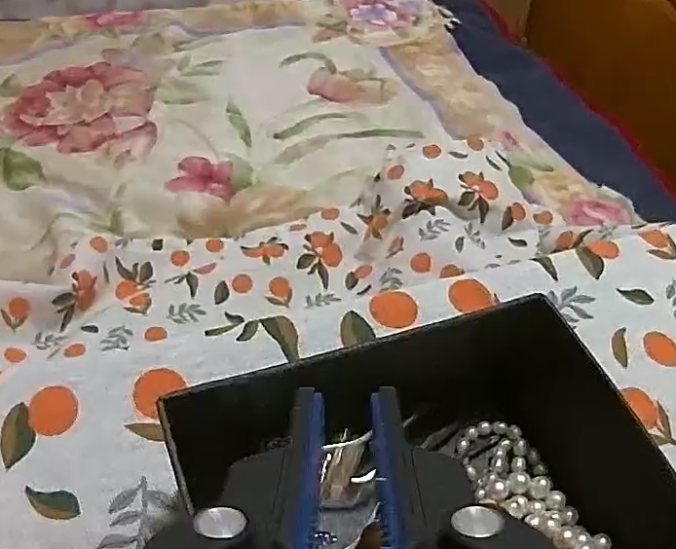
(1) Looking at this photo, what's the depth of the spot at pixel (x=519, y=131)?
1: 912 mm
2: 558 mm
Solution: 1
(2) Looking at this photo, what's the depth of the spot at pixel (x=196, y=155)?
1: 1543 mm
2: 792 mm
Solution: 2
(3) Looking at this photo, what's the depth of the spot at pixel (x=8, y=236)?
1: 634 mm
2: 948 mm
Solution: 1
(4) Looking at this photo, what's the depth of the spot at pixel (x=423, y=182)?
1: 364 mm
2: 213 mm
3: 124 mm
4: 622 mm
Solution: 4
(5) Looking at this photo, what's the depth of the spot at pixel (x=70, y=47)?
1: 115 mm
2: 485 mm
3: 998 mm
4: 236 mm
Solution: 3
